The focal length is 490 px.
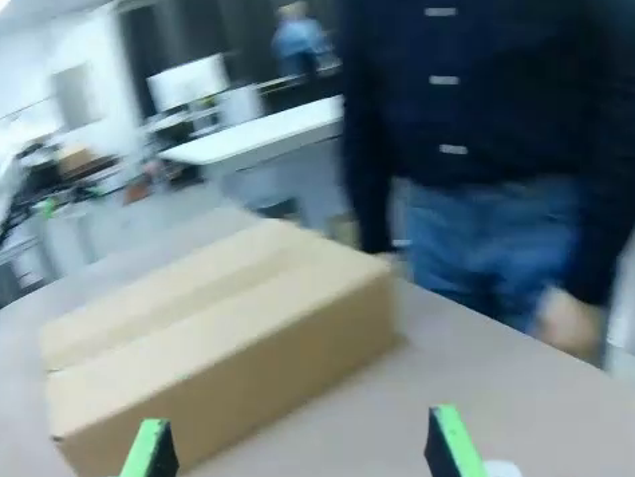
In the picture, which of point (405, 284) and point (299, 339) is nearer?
point (299, 339)

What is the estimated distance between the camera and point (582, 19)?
0.41 m

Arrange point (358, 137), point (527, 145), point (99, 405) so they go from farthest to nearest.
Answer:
point (358, 137), point (527, 145), point (99, 405)

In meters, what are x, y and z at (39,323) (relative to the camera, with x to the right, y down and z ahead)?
(-0.483, 0.141, 0.741)

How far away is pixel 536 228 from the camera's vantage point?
594 mm

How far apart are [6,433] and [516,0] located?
2.511ft

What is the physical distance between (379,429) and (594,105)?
1.322ft

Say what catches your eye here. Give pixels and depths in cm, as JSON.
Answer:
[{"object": "box", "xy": [219, 336], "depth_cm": 41.5}]

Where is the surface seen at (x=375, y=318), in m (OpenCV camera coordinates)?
(0.059, 0.079, 0.481)

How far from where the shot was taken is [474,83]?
50.6cm

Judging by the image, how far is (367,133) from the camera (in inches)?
26.27

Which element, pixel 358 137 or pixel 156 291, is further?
pixel 358 137

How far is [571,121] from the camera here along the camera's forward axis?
479 millimetres

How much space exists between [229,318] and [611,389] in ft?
1.20

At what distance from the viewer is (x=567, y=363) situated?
424 mm

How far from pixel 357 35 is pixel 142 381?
0.49 meters

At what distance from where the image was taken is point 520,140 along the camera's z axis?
1.688 ft

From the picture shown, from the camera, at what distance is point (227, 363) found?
0.39m
